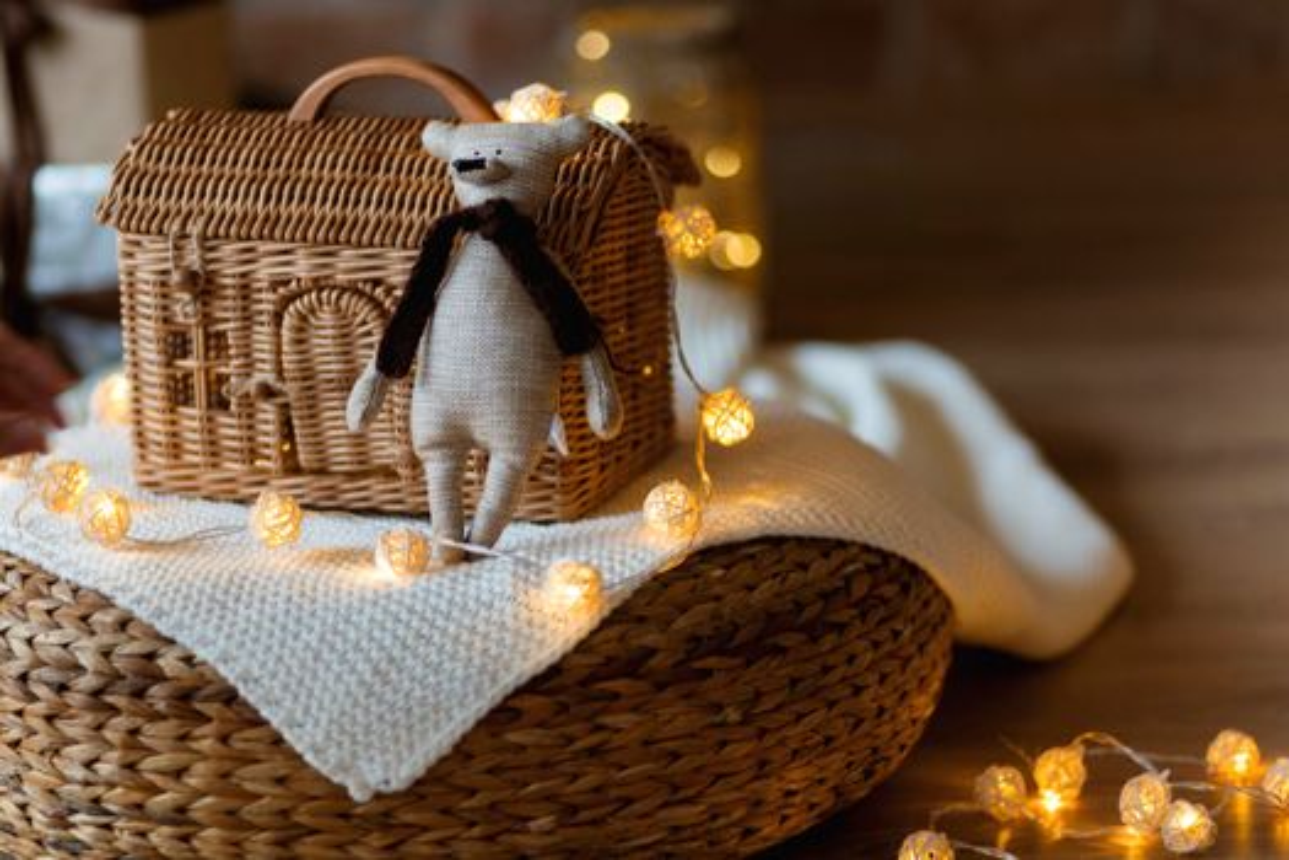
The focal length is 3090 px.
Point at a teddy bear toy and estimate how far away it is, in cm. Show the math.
Pixel: (489, 328)
Opposite edges: (460, 559), (509, 126)
Size in pixels = √((509 - 460)² + (559 - 126)²) = 436 px
Physical size ≈ 22.6 cm
Distance from the camera = focal length × physical size / size in pixels = 3090 × 22.6 / 436 = 160.2 cm
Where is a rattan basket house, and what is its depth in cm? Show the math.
Pixel: (330, 283)
Opposite edges: (123, 293), (669, 298)
Size in pixels = √((669 - 123)² + (298 - 293)²) = 546 px
Physical size ≈ 29.9 cm
Distance from the camera = focal length × physical size / size in pixels = 3090 × 29.9 / 546 = 169.2 cm
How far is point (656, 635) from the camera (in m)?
1.579
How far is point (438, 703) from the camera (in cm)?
153.6
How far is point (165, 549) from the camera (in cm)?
164.8
